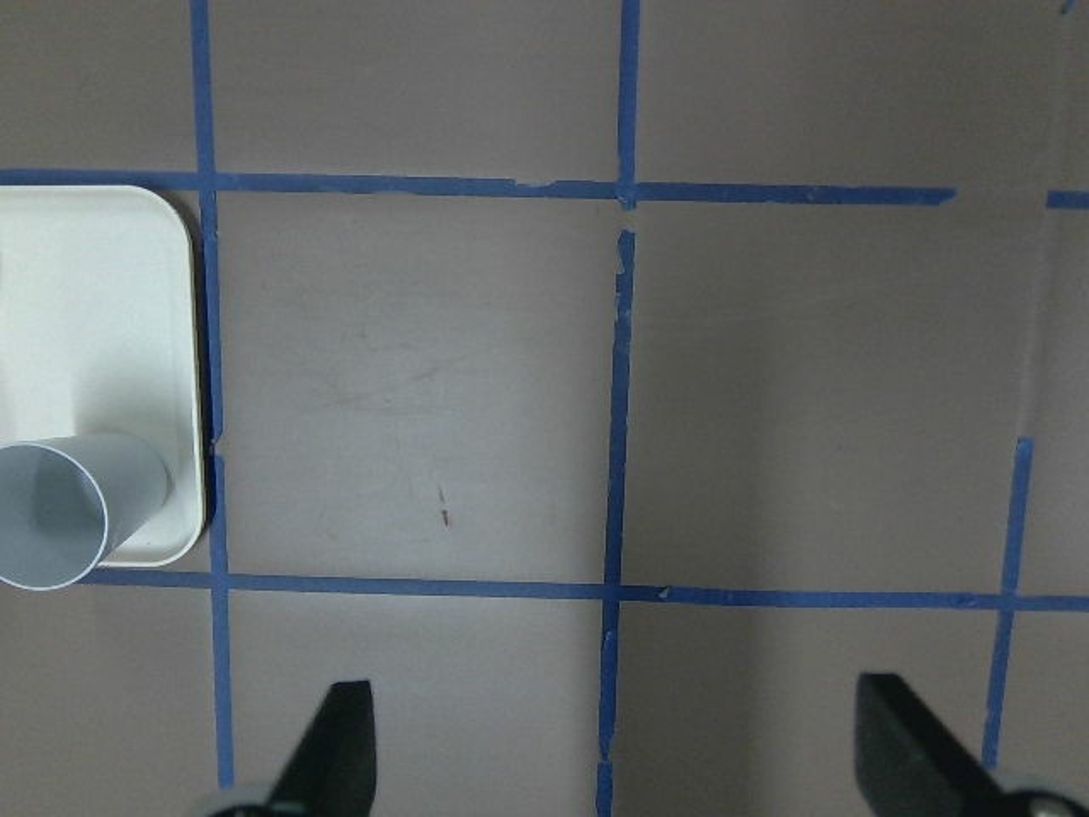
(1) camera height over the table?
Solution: It's 46.3 cm up.
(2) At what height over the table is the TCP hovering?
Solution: I'd estimate 31.2 cm.
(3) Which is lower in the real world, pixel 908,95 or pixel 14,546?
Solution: It's pixel 908,95.
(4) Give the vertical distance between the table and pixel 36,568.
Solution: It's 7.0 cm up.
